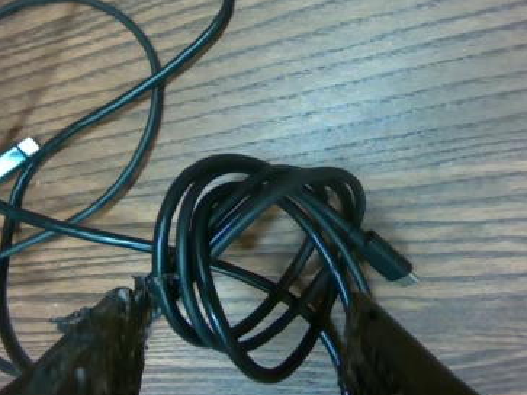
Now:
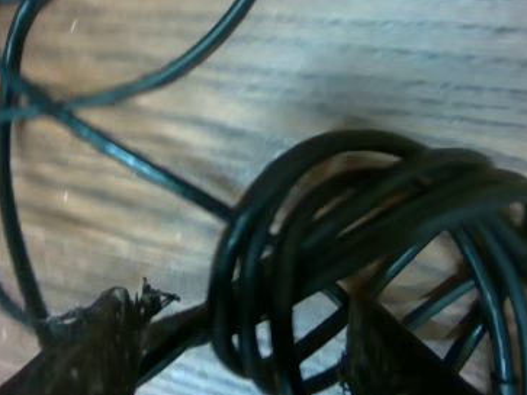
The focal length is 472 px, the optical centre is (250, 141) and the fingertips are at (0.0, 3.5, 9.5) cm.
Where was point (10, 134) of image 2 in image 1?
[8, 267]
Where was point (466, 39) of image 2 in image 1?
[289, 125]
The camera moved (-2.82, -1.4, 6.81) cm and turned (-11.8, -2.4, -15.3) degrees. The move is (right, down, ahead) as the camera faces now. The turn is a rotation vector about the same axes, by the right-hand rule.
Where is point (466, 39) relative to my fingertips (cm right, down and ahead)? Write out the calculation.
Same point in image 1: (289, 125)
Lens distortion: small
With the camera's turn undone = (289, 125) rotated by (11.8, 2.4, 15.3) degrees = (326, 41)
Shift in x = 326 − 466 = -140 px
Pixels from centre = 326 − 250 = 76 px
Depth = (focal length × move right − pixels from centre × move ahead) / shift = (472 × (-2.82) − 76 × 6.81) / (-140) = (-1331.04 − 517.56) / (-140) = -1848.6 / (-140) = 13.2 cm
Right of the camera = (x − centre x) × depth / focal length = (466 − 250) × 13.2 / 472 = 6.0 cm
Down from the camera = (y − centre y) × depth / focal length = (39 − 141) × 13.2 / 472 = -2.9 cm
From the fingertips = (right, down, depth) − fingertips = (6.0, -2.9, 13.2) − (0.0, 3.5, 9.5) = (6.0, -6.4, 3.7) cm
Is that point where the fingertips would close? no
